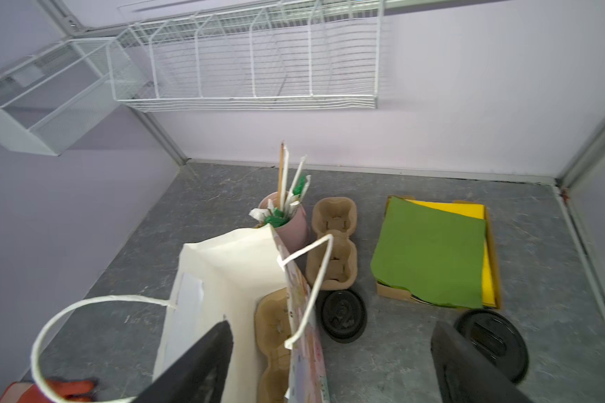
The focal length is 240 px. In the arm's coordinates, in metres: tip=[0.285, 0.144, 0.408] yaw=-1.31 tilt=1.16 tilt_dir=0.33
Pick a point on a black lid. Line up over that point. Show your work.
Black lid: pixel (484, 326)
Where the gripper would land: (368, 390)
Offset right in the image ≈ 0.169 m
Offset up in the image ≈ 0.057 m
Image right, in the arm's axes = (cos(yaw), sin(yaw)) = (cos(-1.31), sin(-1.31)) = (0.258, -0.966)
Image up, in the arm's axes = (-sin(yaw), cos(yaw)) = (0.966, 0.258)
Move = offset right × image right + offset up × image up = 0.169 × (0.258, -0.966) + 0.057 × (0.966, 0.258) = (0.099, -0.149) m
Target = tip + move = (0.285, 0.144) + (0.099, -0.149) = (0.384, -0.005) m
Distance to move = √(0.099² + (-0.149)²) = 0.179 m
Lined up before moving (within 0.02 m)? 0.179 ≥ 0.02, so no
